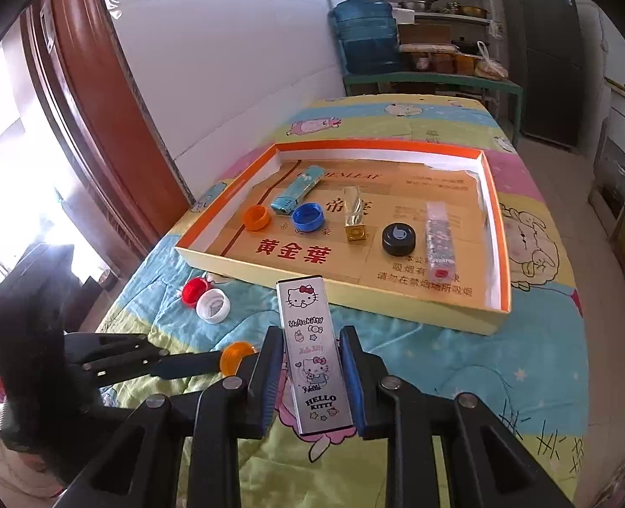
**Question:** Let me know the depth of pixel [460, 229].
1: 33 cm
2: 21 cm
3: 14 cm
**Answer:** 2

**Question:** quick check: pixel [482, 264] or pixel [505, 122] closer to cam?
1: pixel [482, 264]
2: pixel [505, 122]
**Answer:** 1

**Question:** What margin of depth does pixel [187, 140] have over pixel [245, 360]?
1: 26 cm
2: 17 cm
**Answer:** 1

